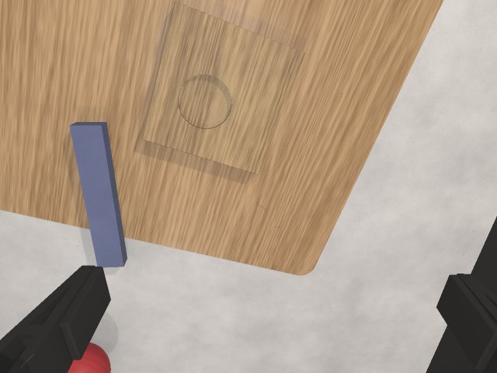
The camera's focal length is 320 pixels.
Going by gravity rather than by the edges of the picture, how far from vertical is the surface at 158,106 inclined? 90°
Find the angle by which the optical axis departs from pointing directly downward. 24°
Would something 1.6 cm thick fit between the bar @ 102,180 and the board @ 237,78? Yes
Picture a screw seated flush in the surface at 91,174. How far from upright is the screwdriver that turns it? 0°
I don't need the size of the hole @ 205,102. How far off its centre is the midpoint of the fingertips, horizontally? 4.0 cm
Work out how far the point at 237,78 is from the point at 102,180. 12.4 cm
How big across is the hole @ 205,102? 3.7 cm
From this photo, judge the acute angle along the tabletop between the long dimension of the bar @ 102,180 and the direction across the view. 89°
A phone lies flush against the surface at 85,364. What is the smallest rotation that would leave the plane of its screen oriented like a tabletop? 77°
